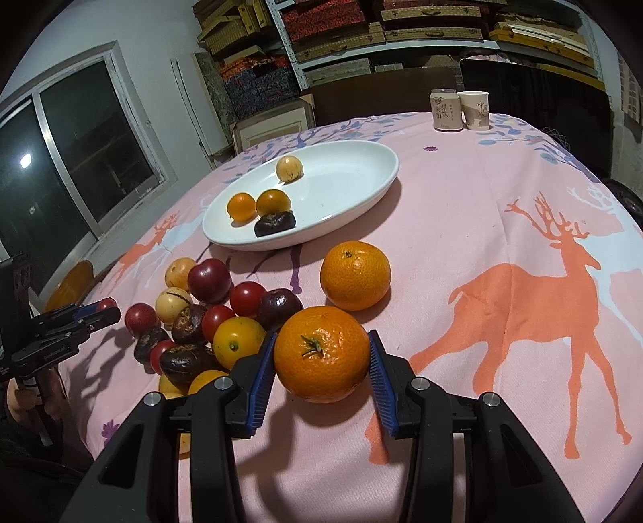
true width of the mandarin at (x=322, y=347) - 4.0 cm
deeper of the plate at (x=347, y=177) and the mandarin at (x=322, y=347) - the plate
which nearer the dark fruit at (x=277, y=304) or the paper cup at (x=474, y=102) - the dark fruit
